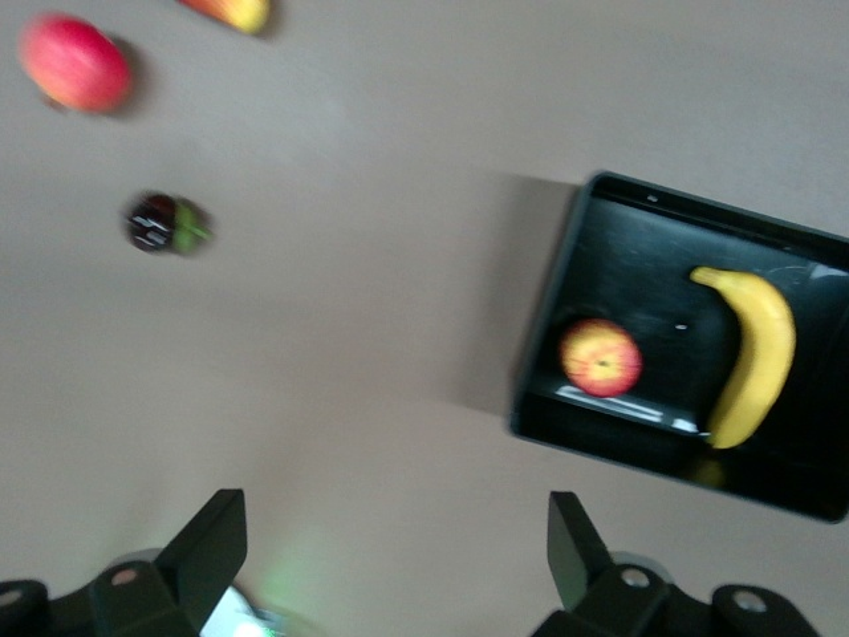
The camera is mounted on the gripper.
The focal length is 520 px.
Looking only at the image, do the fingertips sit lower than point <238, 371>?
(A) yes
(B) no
A
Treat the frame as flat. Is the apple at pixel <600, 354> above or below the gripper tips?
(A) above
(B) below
A
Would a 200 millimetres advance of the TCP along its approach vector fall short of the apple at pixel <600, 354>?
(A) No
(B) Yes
B
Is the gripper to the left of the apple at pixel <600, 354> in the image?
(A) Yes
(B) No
A
